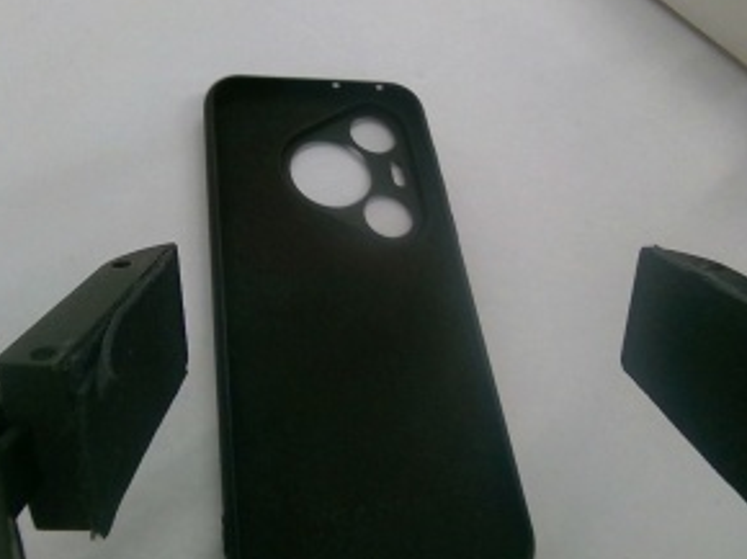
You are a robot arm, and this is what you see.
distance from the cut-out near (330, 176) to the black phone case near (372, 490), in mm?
105

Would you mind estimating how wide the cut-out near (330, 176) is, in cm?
2.7

